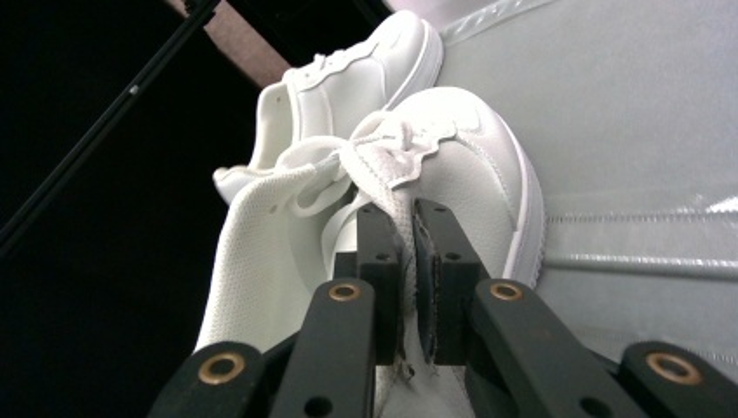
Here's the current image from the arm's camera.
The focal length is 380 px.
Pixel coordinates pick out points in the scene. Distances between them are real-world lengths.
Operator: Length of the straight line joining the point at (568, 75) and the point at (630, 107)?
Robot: Close to 55 mm.
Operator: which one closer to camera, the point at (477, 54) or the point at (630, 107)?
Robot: Looks like the point at (630, 107).
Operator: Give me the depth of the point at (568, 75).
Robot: I'd estimate 244 mm.
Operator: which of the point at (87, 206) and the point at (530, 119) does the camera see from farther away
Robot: the point at (87, 206)
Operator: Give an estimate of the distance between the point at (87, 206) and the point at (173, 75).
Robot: 463 mm or so.
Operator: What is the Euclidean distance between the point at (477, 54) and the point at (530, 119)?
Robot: roughly 112 mm
